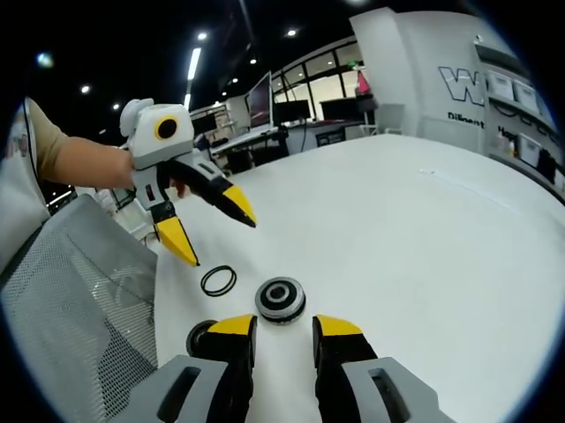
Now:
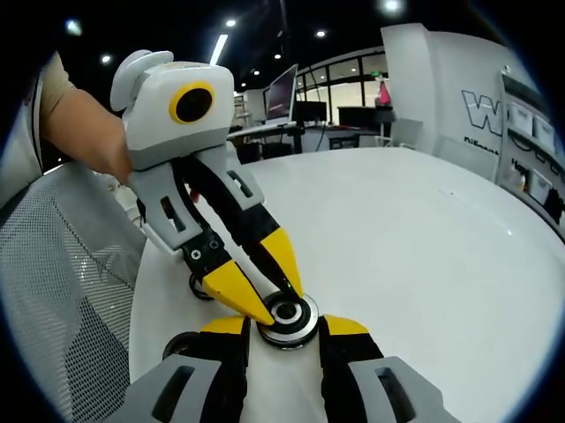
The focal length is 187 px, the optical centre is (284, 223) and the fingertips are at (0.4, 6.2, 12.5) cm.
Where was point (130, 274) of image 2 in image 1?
[147, 290]
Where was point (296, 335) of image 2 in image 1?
[285, 310]
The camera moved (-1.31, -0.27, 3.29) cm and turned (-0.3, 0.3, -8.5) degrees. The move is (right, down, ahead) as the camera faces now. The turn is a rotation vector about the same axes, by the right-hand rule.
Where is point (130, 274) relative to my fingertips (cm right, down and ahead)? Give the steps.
Same point in image 1: (147, 290)
Lens distortion: too large to triangulate
Estimated depth ≈ 21.4 cm
Right of the camera ≈ -24.7 cm
Down from the camera ≈ 8.2 cm
Offset = (right, down, depth) − fingertips = (-24.7, 8.2, 21.4) − (0.4, 6.2, 12.5) = (-25.1, 2.0, 8.9) cm
Between the fingers? no
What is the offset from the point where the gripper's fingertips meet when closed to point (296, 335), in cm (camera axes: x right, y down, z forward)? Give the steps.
Same point in image 1: (285, 310)
Lens distortion: too large to triangulate
Estimated depth ≈ 9.8 cm
Right of the camera ≈ 0.7 cm
Down from the camera ≈ 6.8 cm
Offset = (right, down, depth) − fingertips = (0.7, 6.8, 9.8) − (0.4, 6.2, 12.5) = (0.3, 0.6, -2.7) cm
Between the fingers? maybe
